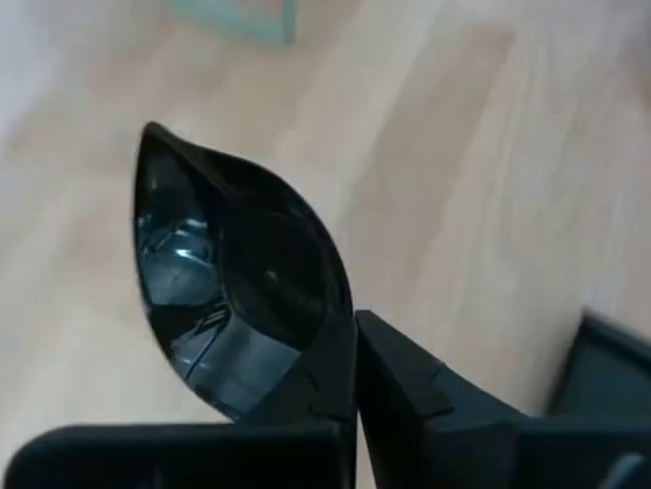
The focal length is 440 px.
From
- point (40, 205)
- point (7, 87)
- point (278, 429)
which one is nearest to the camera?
point (278, 429)

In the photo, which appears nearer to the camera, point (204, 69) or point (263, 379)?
point (263, 379)

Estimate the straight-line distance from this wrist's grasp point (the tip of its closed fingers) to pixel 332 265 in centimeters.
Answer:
1.7

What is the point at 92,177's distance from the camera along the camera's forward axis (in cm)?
22.8

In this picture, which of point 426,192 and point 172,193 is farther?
point 426,192

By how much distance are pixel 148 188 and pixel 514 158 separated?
0.621 feet

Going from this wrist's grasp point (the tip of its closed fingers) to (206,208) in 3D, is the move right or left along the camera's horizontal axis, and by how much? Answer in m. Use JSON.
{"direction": "left", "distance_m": 0.040}

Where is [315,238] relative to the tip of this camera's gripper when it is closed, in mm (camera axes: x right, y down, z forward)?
(-8, -22, 6)

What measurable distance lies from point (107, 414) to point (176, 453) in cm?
18.5

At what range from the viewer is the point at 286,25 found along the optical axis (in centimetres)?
26.4

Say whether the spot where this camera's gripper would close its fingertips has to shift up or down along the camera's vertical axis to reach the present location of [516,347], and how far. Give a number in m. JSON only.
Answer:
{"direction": "down", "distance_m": 0.027}

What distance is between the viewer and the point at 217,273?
0.13 metres

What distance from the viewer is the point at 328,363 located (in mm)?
76

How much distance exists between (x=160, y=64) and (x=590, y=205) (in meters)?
0.25

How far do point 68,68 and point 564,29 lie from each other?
11.66 inches

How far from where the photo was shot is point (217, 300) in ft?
0.43

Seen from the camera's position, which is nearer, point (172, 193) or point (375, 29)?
point (172, 193)

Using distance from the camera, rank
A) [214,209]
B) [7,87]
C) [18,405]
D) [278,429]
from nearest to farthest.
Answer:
[278,429]
[214,209]
[18,405]
[7,87]

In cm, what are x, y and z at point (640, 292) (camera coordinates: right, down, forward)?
(15.0, 2.3, 21.4)

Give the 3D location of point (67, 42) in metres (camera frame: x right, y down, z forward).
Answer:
(-0.156, -0.121, 0.257)

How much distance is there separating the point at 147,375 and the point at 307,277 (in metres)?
0.12

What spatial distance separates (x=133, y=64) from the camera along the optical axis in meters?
0.25

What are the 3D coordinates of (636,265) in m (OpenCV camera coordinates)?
(0.152, 0.010, 0.219)

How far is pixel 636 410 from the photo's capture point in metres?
0.20

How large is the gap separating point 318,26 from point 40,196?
18.5 centimetres

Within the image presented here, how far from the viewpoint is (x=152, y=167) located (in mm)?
130

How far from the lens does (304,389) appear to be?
67mm
